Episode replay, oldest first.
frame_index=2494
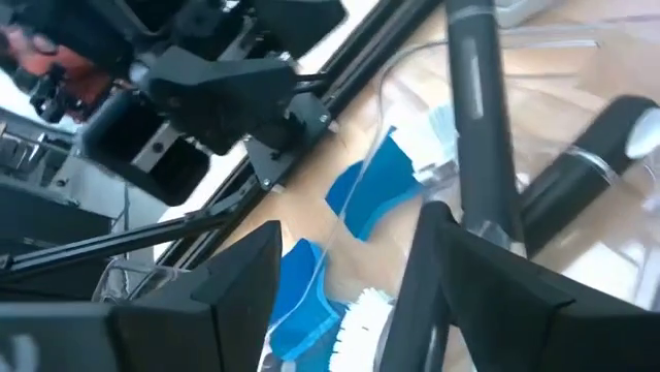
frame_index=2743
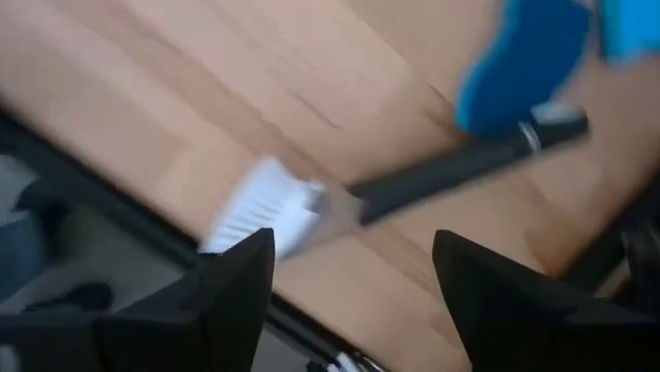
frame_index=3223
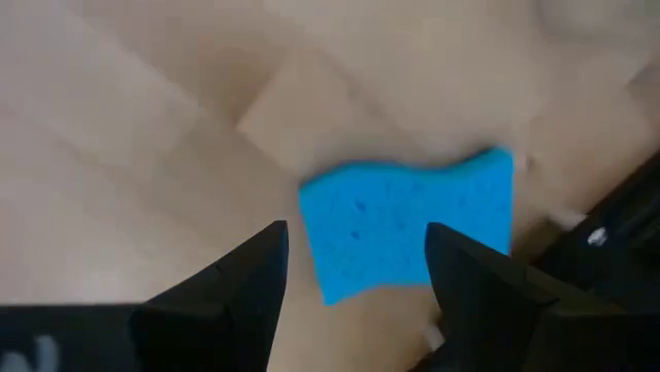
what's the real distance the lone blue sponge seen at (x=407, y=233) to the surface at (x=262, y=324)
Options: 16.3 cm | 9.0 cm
9.0 cm

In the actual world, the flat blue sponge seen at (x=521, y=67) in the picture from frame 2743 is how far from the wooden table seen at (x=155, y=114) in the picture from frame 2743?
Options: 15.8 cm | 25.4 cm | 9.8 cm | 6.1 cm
25.4 cm

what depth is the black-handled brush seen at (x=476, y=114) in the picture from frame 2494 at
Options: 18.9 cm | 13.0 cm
18.9 cm

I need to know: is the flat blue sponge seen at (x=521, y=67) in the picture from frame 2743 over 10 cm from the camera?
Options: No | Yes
Yes

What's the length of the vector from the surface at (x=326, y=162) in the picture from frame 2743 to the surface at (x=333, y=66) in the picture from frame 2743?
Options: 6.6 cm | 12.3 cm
6.6 cm

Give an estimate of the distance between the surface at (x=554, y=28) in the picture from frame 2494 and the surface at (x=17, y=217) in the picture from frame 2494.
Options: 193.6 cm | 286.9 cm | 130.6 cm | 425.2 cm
286.9 cm

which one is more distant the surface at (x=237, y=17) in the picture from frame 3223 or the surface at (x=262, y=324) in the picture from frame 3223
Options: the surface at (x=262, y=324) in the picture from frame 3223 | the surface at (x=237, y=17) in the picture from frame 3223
the surface at (x=237, y=17) in the picture from frame 3223

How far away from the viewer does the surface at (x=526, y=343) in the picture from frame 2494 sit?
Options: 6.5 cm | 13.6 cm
6.5 cm

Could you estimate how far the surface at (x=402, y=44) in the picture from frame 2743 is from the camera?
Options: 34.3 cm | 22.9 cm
22.9 cm

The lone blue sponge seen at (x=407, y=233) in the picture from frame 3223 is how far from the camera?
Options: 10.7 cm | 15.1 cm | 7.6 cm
15.1 cm

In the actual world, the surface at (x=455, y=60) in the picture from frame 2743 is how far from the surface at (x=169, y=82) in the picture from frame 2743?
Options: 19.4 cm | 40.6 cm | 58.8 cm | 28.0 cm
19.4 cm

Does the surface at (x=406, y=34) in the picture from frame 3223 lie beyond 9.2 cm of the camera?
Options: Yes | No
Yes

